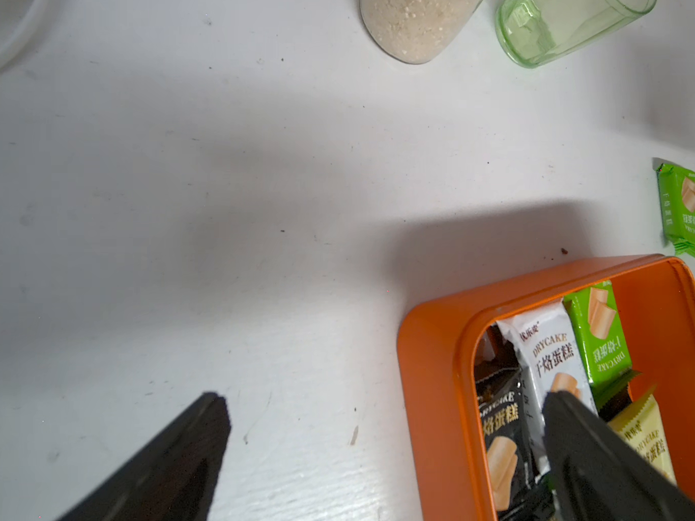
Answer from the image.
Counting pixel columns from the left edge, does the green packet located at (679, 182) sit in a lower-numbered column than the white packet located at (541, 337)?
no
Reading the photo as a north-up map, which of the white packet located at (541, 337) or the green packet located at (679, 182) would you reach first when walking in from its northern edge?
the green packet
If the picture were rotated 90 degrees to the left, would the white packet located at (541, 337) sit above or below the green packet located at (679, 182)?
below
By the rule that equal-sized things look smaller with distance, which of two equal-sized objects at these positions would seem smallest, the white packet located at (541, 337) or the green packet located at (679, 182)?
the green packet
